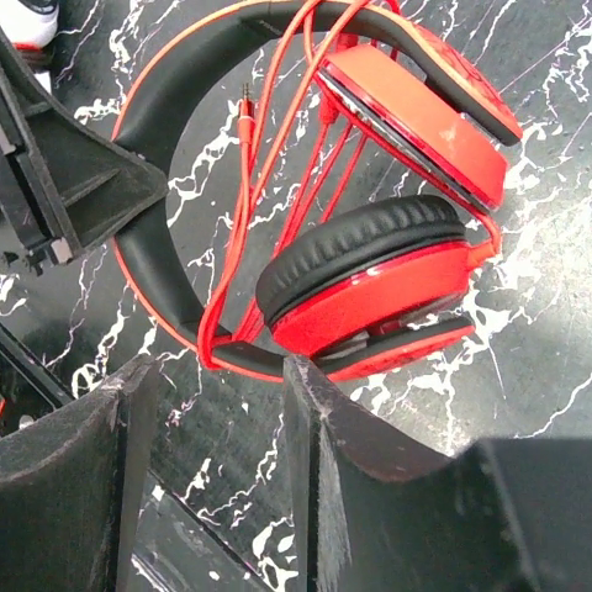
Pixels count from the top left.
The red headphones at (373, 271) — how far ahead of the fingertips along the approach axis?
About 40 millimeters.
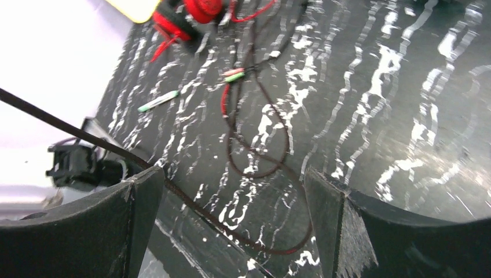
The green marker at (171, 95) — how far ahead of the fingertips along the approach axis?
About 340 millimeters.
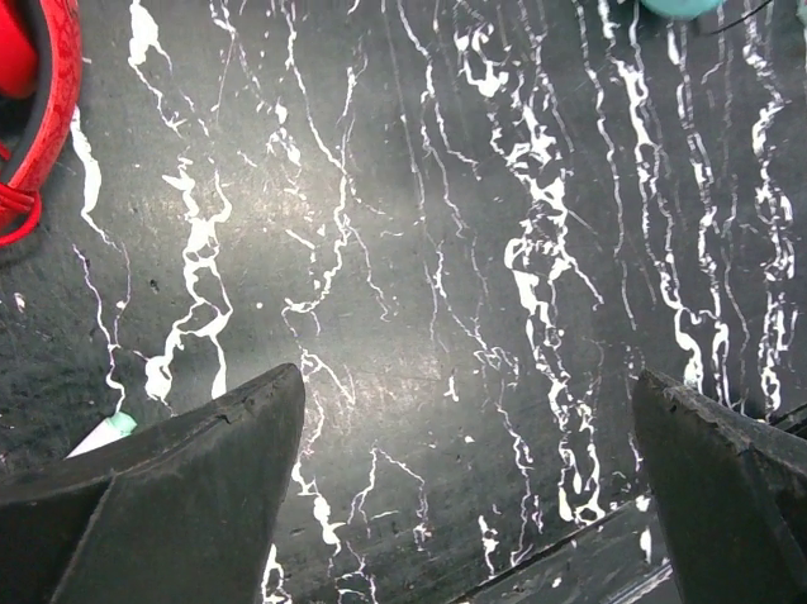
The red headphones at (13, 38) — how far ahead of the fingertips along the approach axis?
About 107 millimeters.
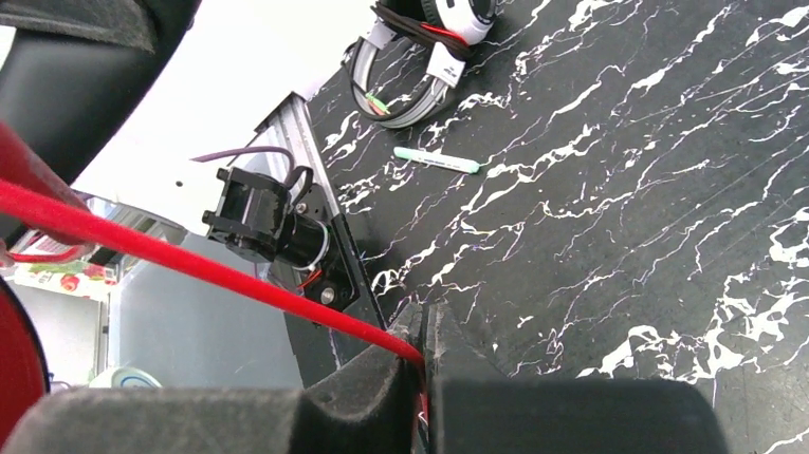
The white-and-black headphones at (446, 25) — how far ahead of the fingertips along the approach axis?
About 424 millimeters.
